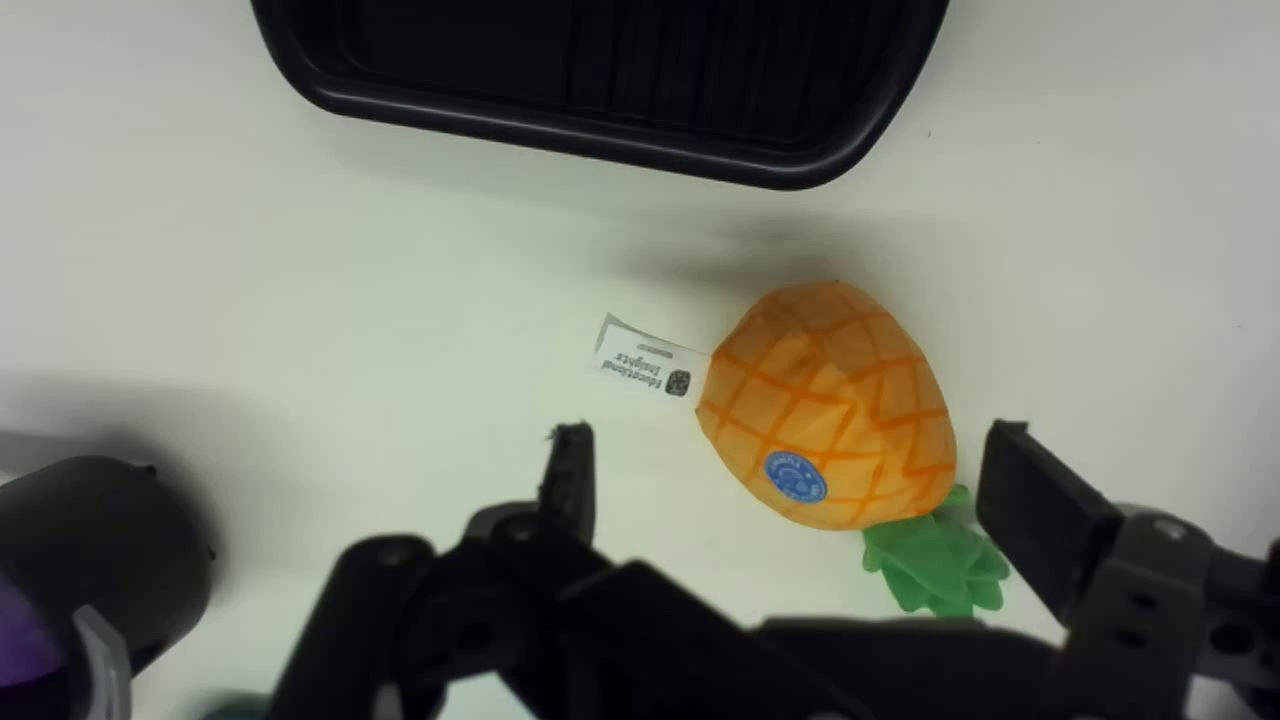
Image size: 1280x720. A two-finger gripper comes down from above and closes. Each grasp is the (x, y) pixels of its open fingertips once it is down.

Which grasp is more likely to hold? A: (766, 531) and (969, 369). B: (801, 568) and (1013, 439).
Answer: A

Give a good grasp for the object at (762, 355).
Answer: [[746, 501], [928, 338]]

